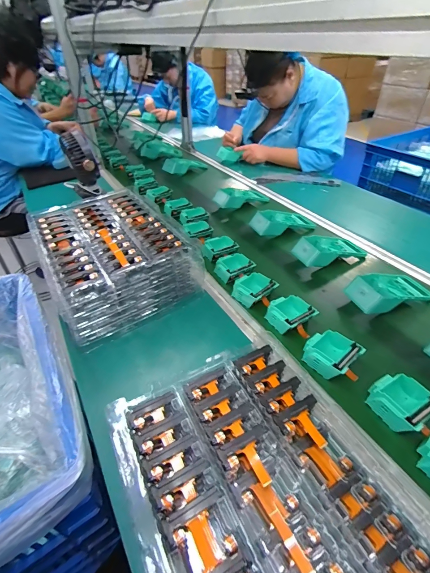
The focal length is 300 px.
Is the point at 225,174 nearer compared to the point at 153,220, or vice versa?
the point at 153,220

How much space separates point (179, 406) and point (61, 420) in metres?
0.16

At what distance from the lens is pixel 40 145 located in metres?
1.30

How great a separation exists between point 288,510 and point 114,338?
15.79 inches

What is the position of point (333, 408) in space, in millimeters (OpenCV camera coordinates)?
(159, 165, 411)

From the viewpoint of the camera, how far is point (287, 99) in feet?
4.23

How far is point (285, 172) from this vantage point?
4.346ft

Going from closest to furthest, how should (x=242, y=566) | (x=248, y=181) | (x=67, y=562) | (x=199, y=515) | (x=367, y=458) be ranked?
(x=242, y=566) → (x=199, y=515) → (x=367, y=458) → (x=67, y=562) → (x=248, y=181)

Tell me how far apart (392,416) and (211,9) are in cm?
63.1

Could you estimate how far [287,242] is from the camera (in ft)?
2.84

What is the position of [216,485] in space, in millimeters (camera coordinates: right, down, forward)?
(1, 224, 343)

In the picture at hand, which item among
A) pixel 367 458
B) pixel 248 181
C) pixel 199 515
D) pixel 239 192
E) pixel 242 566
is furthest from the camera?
pixel 248 181

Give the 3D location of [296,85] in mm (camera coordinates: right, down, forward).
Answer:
(339, -835, 1261)

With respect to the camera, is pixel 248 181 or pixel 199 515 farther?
pixel 248 181

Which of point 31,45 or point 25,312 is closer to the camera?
point 25,312

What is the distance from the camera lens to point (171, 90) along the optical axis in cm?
213.7

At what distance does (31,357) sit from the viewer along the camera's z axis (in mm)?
536

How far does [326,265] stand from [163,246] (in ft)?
1.42

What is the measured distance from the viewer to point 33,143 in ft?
4.26

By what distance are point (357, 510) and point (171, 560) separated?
0.21 meters

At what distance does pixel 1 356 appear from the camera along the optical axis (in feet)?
2.01

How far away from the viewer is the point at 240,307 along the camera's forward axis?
64.9cm

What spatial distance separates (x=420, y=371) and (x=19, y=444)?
27.48 inches
